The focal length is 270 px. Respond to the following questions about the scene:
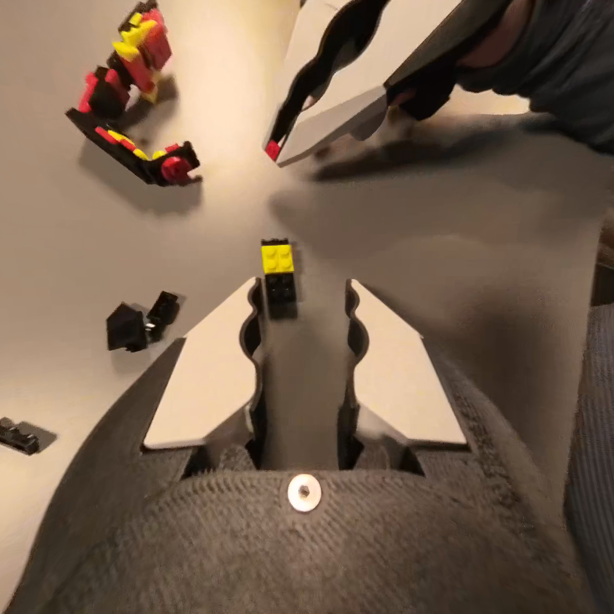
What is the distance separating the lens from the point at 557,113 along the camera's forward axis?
222mm

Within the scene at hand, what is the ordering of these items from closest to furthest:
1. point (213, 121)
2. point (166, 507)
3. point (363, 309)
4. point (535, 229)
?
point (166, 507)
point (363, 309)
point (213, 121)
point (535, 229)

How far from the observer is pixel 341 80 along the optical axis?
13.1cm

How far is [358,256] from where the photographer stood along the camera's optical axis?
0.172 m

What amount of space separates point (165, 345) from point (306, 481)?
0.112 metres

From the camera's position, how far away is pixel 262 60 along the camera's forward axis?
20.7cm

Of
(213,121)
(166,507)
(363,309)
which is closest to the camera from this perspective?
(166,507)

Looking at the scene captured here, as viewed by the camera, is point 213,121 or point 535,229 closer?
point 213,121

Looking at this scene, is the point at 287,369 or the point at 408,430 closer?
the point at 408,430

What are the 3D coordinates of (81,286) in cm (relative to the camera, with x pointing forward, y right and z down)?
(13.8, -11.5, -1.0)

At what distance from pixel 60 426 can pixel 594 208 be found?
38.6 cm

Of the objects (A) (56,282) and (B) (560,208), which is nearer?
(A) (56,282)

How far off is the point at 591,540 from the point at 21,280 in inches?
14.45

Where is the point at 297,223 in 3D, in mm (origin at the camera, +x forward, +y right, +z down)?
(171, -6, -53)

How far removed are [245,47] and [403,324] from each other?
244 mm

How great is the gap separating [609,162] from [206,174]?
0.349m

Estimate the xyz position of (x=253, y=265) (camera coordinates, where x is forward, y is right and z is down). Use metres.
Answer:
(0.158, -0.031, -0.024)

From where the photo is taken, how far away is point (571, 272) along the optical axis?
19.8 cm

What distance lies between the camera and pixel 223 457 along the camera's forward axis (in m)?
0.059

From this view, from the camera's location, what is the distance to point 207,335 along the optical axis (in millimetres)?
94

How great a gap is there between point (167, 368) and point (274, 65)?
239 millimetres

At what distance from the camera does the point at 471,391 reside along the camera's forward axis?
0.074 metres

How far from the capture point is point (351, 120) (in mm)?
138
